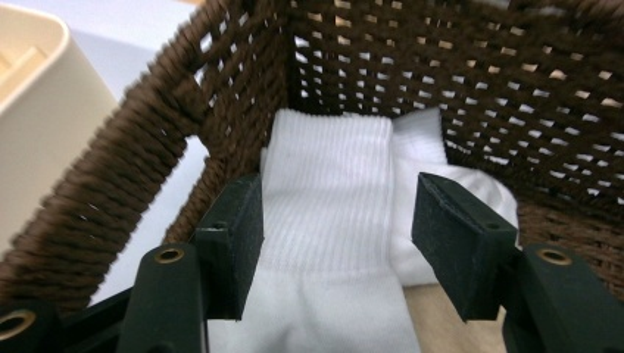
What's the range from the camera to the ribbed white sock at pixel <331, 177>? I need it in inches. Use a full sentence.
From the viewpoint of this photo, the ribbed white sock at pixel <331, 177> is 6.8 inches away.
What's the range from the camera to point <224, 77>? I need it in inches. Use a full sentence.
From the viewpoint of this photo, point <224, 77> is 5.1 inches away.
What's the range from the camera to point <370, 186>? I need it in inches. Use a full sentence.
From the viewpoint of this photo, point <370, 186> is 6.6 inches away.
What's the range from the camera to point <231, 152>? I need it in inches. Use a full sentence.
From the viewpoint of this photo, point <231, 152> is 5.9 inches away.
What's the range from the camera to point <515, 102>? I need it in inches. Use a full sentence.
From the viewpoint of this photo, point <515, 102> is 6.4 inches away.
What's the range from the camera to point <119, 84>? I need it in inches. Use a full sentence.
From the viewpoint of this photo, point <119, 84> is 10.3 inches away.
